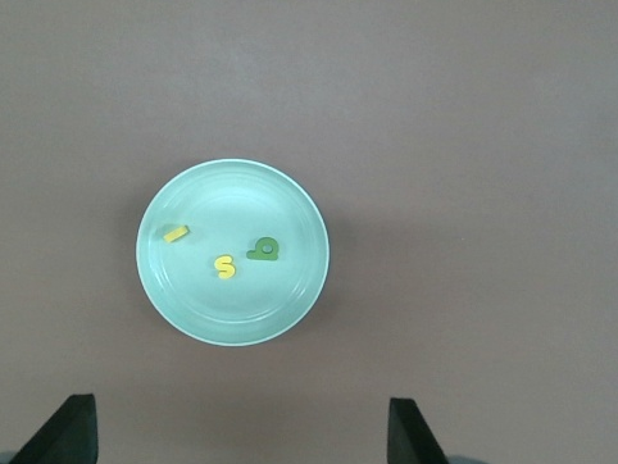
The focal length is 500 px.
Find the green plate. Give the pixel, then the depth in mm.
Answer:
(290, 292), 542 mm

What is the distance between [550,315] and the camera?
1.913 ft

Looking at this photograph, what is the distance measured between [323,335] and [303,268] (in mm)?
84

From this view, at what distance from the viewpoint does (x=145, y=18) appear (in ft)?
1.588

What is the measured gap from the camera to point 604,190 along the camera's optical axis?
0.562 m

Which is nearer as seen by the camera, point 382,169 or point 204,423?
point 382,169

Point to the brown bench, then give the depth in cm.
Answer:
[508,113], 53.6 cm

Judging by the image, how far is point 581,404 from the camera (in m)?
0.608

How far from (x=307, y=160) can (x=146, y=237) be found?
0.185 meters

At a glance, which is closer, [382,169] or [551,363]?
[382,169]

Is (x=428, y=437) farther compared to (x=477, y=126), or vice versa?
(x=477, y=126)

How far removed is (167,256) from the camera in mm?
521

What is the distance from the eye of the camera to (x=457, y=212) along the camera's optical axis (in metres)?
0.550

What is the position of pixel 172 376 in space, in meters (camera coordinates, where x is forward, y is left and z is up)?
(0.555, 0.155, -0.164)

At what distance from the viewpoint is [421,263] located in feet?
1.828

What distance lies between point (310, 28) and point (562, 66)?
26.7cm

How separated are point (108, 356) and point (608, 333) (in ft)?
1.888

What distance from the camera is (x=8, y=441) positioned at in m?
0.551

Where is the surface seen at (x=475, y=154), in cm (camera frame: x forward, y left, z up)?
(54.0, -17.7, 8.3)
